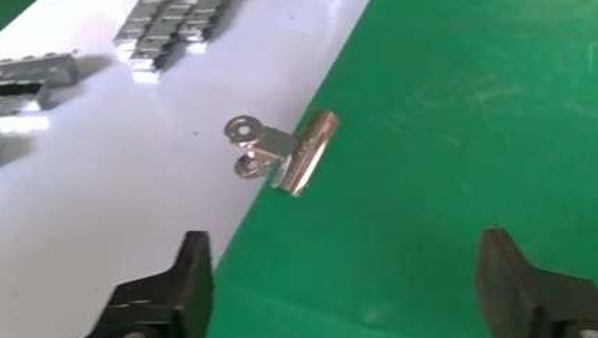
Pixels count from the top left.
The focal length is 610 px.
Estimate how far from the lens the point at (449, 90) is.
44.2 centimetres
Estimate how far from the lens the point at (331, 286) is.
33.6 centimetres
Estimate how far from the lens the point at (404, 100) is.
43.9 centimetres
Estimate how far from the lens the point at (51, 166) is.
61.6 centimetres
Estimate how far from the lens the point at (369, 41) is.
49.1 centimetres
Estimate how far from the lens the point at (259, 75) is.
69.7 centimetres
